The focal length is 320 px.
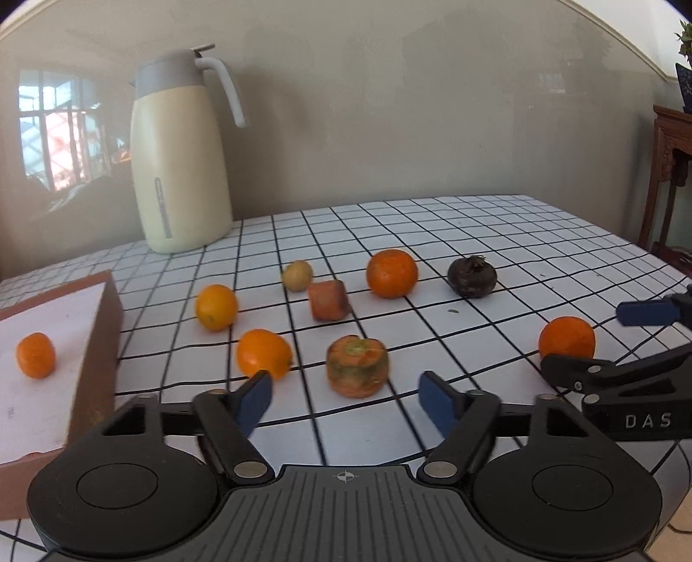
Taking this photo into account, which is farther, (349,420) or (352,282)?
(352,282)

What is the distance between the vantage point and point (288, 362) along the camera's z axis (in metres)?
0.187

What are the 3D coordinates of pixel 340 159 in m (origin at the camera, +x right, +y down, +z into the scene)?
(-0.008, -0.238, 0.520)

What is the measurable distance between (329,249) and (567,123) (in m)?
0.708

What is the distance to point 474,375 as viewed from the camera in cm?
18.4

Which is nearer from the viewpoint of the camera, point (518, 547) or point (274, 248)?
point (518, 547)

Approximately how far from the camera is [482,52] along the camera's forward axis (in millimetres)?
461

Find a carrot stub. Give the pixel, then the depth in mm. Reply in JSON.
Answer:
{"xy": [357, 366], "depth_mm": 167}

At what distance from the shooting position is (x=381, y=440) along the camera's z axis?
5.91 inches

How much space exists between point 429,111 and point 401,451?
56.8cm

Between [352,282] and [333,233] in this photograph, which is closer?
[352,282]

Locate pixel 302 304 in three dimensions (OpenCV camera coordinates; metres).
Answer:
(-0.035, 0.005, 0.266)

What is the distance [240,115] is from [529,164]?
0.611m

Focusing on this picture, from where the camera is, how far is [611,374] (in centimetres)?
10.9

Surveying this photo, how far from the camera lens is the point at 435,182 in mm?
578

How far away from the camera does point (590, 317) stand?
0.728ft

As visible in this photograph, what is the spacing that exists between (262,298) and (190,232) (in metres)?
0.181

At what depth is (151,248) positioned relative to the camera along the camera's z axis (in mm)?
392
